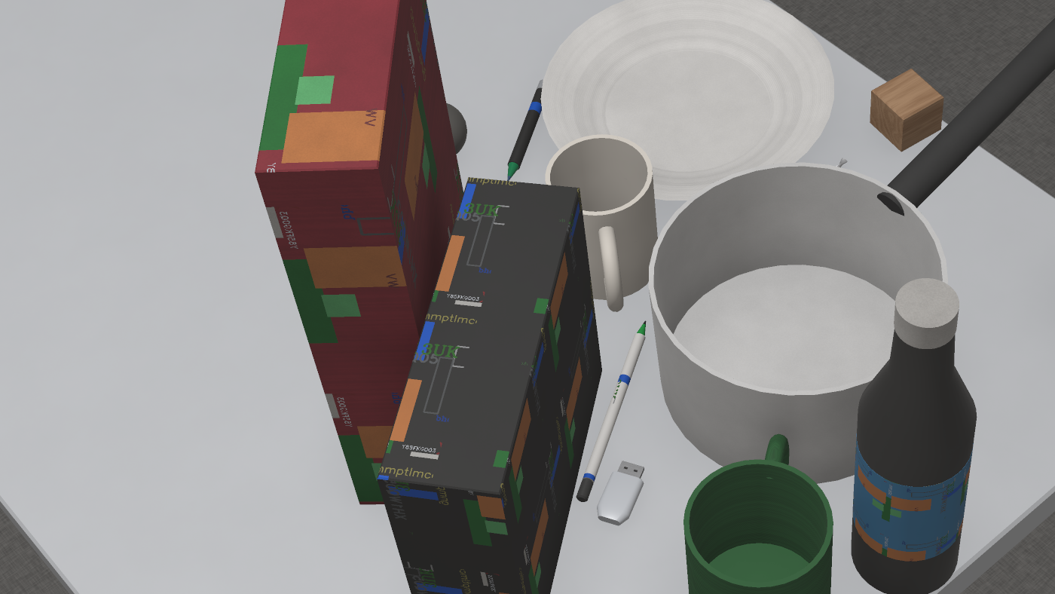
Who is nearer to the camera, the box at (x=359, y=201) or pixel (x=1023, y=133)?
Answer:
box at (x=359, y=201)
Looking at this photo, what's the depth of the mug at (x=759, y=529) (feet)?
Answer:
3.7
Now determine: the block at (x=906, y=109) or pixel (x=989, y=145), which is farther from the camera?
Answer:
pixel (x=989, y=145)
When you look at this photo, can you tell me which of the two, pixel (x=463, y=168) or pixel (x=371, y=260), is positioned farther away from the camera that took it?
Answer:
pixel (x=463, y=168)
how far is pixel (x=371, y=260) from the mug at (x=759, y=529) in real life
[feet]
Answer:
0.9
